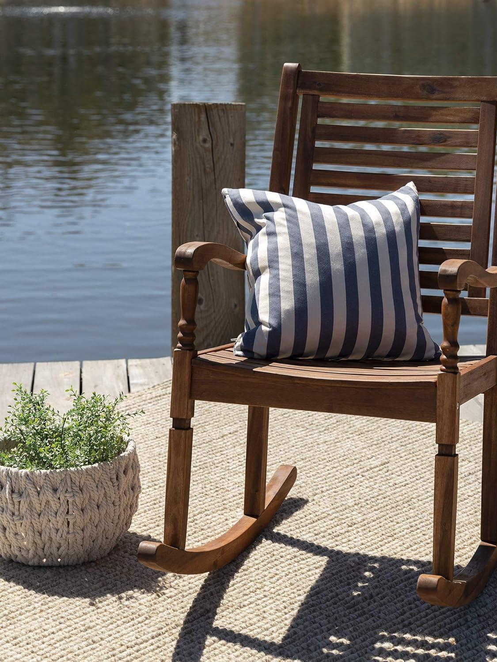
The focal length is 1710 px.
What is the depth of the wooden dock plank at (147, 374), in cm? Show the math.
Endpoints: (127, 374), (171, 374)
Physical size: about 13.9 cm
Size in pixels = 171 - 127 = 44 px
Depth = focal length * physical size / size in pixels = 1710 * 13.9 / 44 = 540.2 cm
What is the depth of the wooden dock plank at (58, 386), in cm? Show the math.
Endpoints: (63, 361), (62, 412)
Physical size: about 15.6 cm
Size in pixels = sqrt((63 - 62)^2 + (412 - 361)^2) = 51 px
Depth = focal length * physical size / size in pixels = 1710 * 15.6 / 51 = 523.1 cm
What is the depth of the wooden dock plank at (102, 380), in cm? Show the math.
Endpoints: (81, 377), (127, 377)
Physical size: about 14.2 cm
Size in pixels = 127 - 81 = 46 px
Depth = focal length * physical size / size in pixels = 1710 * 14.2 / 46 = 527.9 cm
